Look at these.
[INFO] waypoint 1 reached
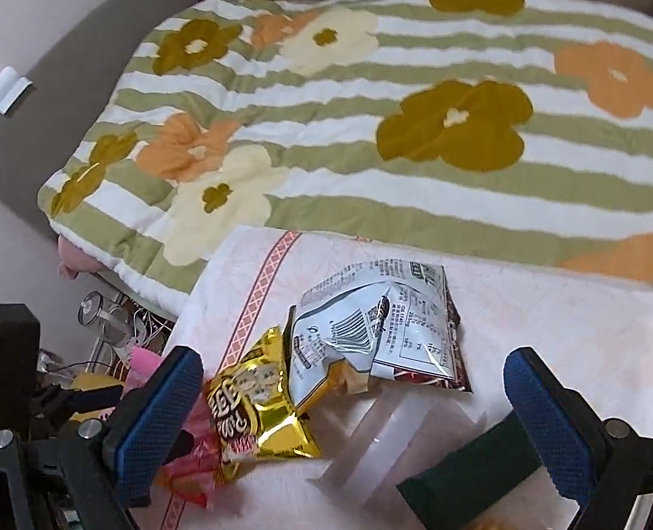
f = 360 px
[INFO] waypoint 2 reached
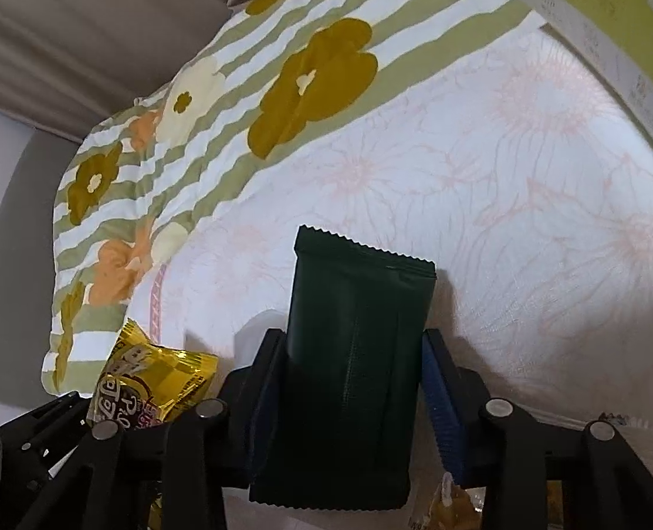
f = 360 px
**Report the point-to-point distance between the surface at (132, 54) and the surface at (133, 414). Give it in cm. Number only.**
144.0

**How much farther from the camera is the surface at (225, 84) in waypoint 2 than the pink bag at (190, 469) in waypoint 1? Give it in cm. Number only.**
51.8

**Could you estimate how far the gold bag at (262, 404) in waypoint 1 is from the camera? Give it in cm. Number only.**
20.0

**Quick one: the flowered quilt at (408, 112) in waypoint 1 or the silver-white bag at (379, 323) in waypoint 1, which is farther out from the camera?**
flowered quilt

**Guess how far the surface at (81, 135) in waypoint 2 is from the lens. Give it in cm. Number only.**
122.8

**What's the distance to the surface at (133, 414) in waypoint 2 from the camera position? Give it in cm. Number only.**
15.6

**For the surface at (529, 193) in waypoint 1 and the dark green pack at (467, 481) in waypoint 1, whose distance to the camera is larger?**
surface at (529, 193) in waypoint 1

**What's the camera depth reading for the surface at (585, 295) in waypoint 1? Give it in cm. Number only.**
20.6

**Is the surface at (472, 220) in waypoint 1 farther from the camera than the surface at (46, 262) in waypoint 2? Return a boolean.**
false

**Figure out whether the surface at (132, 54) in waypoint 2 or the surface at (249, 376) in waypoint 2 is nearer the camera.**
surface at (249, 376) in waypoint 2

